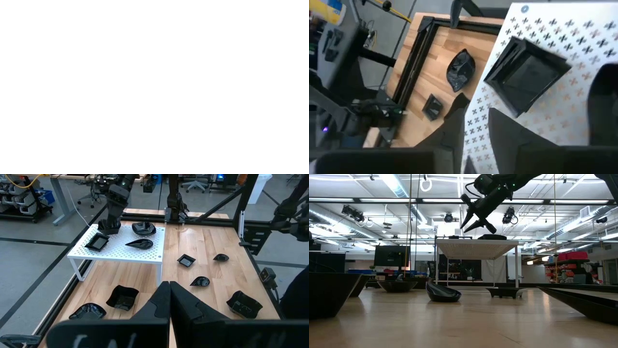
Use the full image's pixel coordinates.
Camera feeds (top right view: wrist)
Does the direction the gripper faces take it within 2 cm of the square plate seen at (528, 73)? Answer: No.
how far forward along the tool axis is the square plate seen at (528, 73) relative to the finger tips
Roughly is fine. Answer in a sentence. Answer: The square plate seen at (528, 73) lies ahead of the gripper tips, along the gripper axis, by 6 cm.
